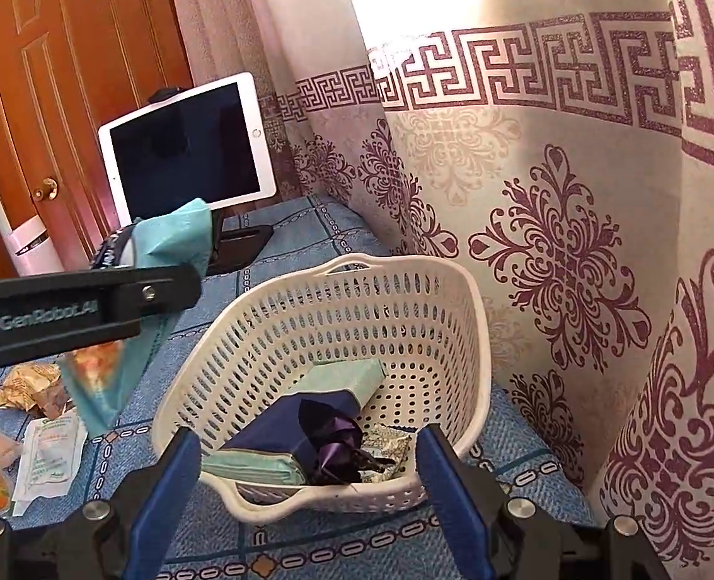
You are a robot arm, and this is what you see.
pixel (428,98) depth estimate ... 21.8 centimetres
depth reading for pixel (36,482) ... 19.3 centimetres
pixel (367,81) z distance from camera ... 41.5 centimetres
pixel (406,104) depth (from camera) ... 23.0 centimetres
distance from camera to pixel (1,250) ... 84.6 centimetres
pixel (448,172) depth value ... 23.9 centimetres
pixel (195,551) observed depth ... 16.4 centimetres
